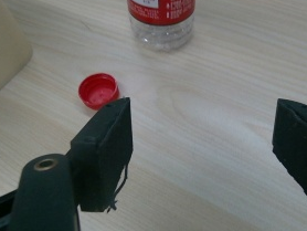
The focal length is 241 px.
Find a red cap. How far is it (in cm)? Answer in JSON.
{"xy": [98, 90], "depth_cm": 21.2}
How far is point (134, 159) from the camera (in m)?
0.179
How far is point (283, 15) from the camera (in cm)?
27.3
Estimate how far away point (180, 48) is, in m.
0.243
